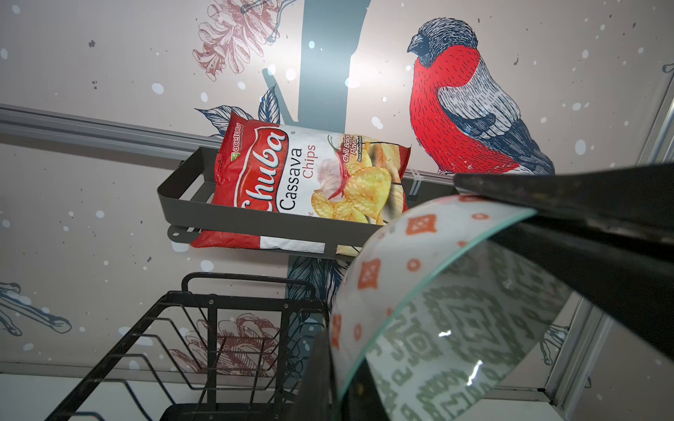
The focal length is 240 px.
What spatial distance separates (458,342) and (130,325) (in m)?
0.594

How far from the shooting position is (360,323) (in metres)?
0.068

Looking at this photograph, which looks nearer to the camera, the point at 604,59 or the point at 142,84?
the point at 142,84

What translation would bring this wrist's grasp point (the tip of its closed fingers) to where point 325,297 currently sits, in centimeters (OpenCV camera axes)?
(-2.0, 12.9, 39.9)

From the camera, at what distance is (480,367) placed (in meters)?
0.130

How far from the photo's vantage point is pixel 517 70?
416mm

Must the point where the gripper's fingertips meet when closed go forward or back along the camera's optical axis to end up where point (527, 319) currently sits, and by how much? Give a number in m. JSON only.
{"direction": "forward", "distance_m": 0.024}

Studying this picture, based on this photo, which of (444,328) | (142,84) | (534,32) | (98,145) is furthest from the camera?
(534,32)

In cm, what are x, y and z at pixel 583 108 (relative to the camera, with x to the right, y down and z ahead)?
(45.4, -16.5, 43.3)

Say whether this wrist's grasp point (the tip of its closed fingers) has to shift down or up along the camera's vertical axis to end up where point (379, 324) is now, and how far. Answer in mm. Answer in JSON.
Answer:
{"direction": "up", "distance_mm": 21}

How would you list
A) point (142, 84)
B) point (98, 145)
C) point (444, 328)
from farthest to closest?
point (142, 84), point (98, 145), point (444, 328)

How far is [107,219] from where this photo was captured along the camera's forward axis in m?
0.416

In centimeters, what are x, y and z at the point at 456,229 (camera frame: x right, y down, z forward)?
(3.3, 0.6, 6.6)

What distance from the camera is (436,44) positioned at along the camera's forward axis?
0.401 metres

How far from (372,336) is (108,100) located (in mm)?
518

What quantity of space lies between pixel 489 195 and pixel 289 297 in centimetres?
47.0

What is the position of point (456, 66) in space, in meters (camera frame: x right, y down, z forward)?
(0.208, -0.225, 0.410)

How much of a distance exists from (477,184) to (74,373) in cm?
70.7

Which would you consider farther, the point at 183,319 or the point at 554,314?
the point at 183,319

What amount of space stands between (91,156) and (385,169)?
477 mm

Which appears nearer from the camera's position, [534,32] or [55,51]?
[55,51]

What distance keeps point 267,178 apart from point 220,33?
0.810 ft

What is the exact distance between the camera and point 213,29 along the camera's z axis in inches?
14.54

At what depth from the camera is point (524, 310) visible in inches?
4.68

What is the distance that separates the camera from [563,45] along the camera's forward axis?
40.9cm

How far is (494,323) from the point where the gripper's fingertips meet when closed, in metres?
0.094

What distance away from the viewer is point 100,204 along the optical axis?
409 mm
